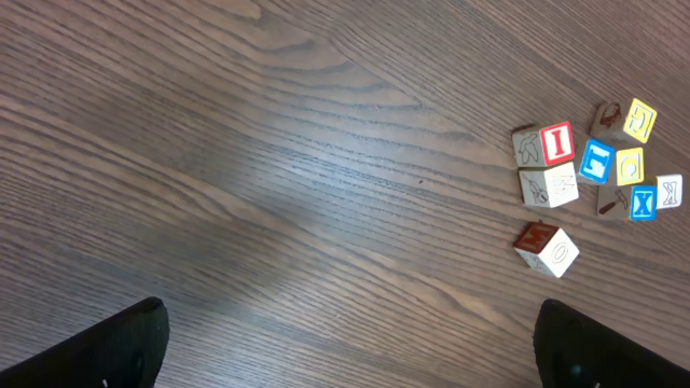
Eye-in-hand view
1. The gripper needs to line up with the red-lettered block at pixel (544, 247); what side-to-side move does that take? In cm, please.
15.7 cm to the right.
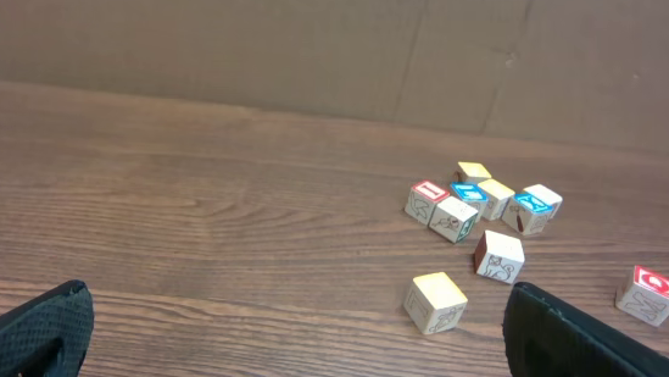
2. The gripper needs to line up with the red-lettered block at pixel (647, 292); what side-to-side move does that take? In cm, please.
28.5 cm to the right.
